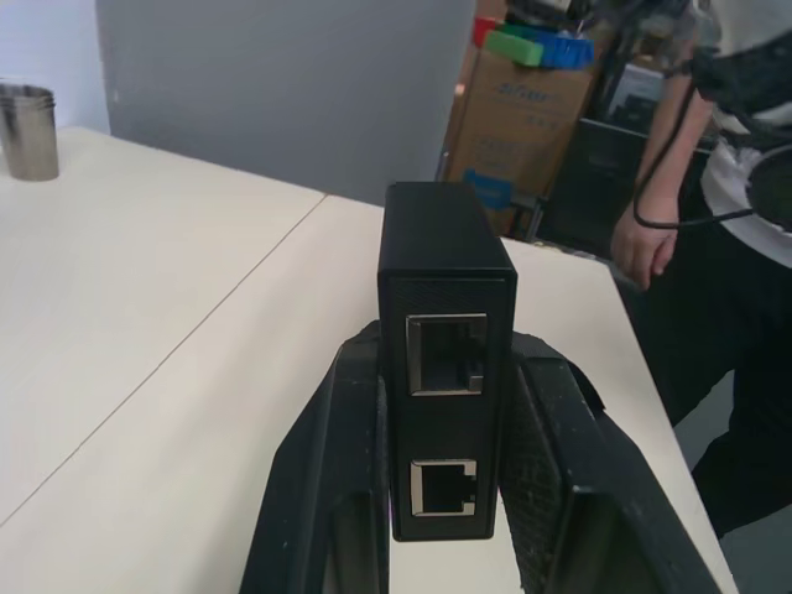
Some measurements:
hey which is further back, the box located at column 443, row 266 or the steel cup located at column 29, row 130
It would be the steel cup.
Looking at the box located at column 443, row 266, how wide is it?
Best guess: 1.9 centimeters.
